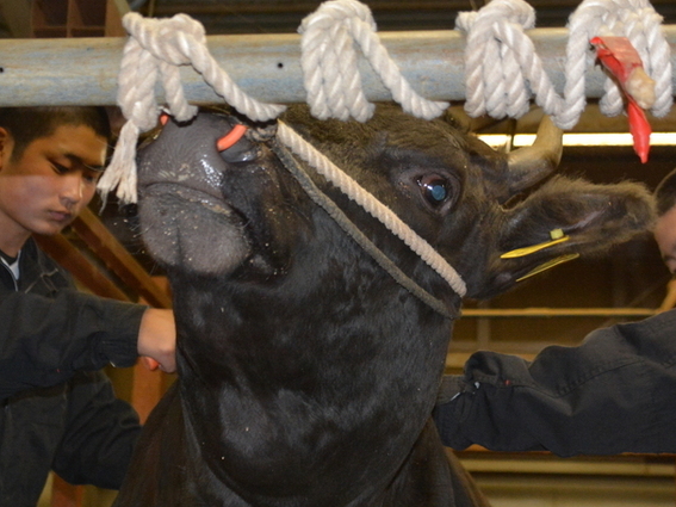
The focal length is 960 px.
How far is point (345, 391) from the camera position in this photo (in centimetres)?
171

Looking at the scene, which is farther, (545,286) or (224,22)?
(545,286)

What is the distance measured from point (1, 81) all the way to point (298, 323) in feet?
2.00

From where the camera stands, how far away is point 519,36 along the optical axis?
1.22 meters

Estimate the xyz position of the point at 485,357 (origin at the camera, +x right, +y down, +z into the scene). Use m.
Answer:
(0.33, 0.23, 2.16)

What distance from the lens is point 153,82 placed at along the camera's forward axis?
47.9 inches

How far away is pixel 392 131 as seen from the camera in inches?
69.0

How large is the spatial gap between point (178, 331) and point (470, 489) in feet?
4.04

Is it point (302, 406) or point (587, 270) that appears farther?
point (587, 270)

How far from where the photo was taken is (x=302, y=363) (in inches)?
64.4

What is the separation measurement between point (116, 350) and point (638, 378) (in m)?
1.09

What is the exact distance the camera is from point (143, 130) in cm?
125

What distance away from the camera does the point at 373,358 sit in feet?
5.69

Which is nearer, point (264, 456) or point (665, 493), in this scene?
point (264, 456)

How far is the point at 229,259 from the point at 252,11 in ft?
14.4

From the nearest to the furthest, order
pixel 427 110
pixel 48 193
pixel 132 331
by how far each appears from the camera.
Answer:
pixel 427 110
pixel 132 331
pixel 48 193

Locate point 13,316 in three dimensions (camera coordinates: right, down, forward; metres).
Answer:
(-0.68, 0.13, 1.99)

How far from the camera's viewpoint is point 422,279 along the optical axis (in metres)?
1.80

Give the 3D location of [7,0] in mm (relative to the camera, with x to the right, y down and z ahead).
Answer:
(-1581, -1210, 4575)

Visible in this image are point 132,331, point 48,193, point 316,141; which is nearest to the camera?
point 316,141

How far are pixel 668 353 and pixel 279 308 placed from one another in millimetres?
907

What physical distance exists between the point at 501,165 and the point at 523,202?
95 mm

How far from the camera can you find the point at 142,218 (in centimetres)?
141
